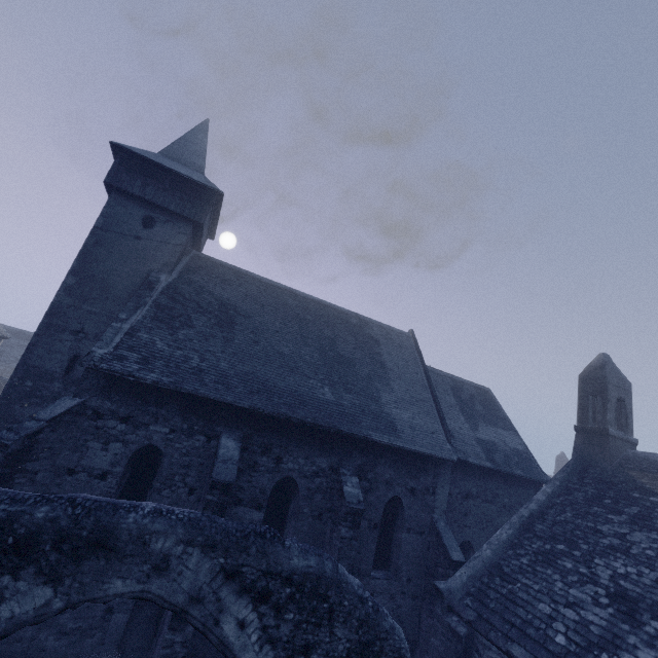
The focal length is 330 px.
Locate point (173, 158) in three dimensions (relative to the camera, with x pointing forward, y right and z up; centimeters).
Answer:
(1482, -702, 766)

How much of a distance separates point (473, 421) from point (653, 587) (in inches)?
337

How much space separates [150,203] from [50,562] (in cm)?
1223

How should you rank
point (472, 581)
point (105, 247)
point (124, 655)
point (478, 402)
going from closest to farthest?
1. point (124, 655)
2. point (472, 581)
3. point (105, 247)
4. point (478, 402)

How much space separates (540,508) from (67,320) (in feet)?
60.0

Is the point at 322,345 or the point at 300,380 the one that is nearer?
the point at 300,380

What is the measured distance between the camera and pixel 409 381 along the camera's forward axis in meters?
15.8

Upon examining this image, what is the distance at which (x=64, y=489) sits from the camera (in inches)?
341

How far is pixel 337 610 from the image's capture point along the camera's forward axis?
6.39 m

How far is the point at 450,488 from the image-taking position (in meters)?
13.7

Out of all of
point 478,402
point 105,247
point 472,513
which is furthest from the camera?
point 478,402

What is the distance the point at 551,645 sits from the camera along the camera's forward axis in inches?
323

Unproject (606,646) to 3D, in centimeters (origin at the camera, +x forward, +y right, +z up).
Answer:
(770, 648, -742)

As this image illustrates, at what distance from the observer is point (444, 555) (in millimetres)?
11562

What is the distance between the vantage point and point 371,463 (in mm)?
12188

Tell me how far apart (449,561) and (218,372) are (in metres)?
10.2

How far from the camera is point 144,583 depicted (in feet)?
18.2

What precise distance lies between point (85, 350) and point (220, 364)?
477 cm

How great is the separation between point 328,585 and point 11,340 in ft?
126

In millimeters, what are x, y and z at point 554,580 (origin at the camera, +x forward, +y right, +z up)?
(9617, 6597, -7348)

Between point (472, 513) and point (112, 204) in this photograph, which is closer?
point (112, 204)

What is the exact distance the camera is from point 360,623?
6465mm

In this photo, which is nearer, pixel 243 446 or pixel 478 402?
pixel 243 446
